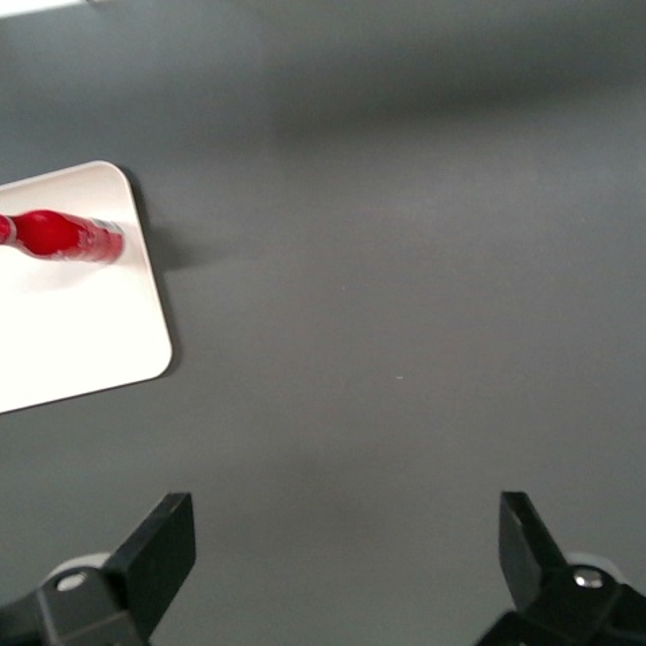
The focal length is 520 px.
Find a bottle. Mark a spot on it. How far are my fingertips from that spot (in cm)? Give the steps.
Where the fingertips would meet: at (341, 501), depth ≈ 15.5 cm
Bottle: at (46, 234), depth ≈ 50.7 cm
Ahead = object depth − fingertip depth = 50.7 − 15.5 = 35.2 cm
Right of the fingertips ≈ -31.3 cm
Down from the fingertips ≈ -14.1 cm
Distance = √(ahead² + right² + down²) = √(35.2² + (-31.3)² + (-14.1)²) = 49.2 cm
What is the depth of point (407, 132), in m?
0.610
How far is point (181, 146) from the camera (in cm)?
62.2
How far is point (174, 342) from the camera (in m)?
0.642
